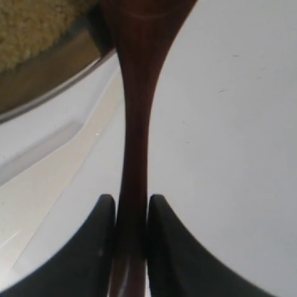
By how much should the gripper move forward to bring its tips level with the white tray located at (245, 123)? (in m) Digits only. 0.271
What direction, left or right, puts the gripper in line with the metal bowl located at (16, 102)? left
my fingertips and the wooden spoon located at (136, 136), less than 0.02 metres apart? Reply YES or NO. NO
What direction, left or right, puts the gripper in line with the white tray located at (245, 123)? right
